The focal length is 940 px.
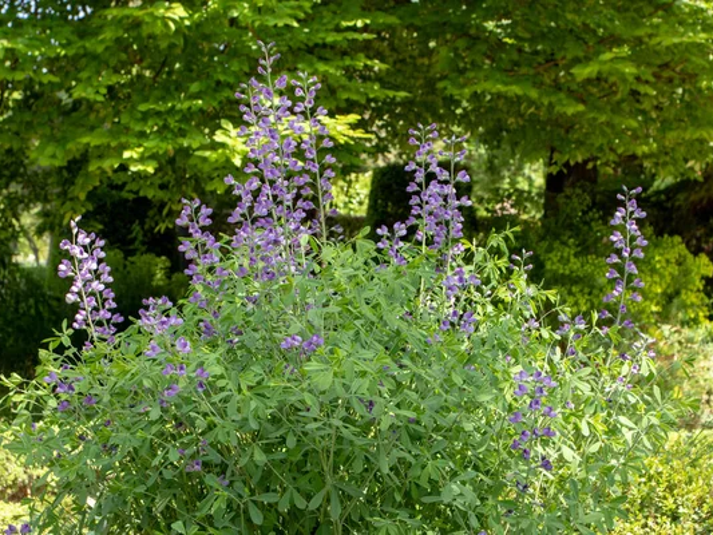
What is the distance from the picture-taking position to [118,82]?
819 cm

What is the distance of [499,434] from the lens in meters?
3.17

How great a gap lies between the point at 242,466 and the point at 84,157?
24.8ft

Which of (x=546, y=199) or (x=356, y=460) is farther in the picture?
(x=546, y=199)

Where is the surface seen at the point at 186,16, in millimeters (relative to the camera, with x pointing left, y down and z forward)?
(1265, -1868, 7016)

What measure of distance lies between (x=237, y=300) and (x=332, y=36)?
4.56 m

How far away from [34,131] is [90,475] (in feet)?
20.1

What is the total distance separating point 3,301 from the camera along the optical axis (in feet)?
31.6

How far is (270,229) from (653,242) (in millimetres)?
8858

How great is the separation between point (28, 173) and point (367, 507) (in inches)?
350

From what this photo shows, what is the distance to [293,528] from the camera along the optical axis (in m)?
3.15

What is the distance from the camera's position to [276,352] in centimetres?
312

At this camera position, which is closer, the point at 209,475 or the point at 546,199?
the point at 209,475

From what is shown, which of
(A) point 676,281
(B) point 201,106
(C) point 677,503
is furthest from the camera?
(A) point 676,281

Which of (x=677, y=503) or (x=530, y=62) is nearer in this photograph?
(x=677, y=503)

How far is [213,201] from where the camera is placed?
12366 mm

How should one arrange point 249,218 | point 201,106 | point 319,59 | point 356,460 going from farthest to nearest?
point 319,59 → point 201,106 → point 249,218 → point 356,460

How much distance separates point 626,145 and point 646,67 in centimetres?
77

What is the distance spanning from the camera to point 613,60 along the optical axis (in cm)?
813

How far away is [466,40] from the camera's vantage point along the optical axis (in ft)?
29.3

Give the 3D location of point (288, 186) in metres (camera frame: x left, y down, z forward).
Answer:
(0.26, -0.30, 3.53)

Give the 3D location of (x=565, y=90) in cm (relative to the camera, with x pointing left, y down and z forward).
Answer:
(-197, -168, 895)

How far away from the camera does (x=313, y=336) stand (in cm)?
292
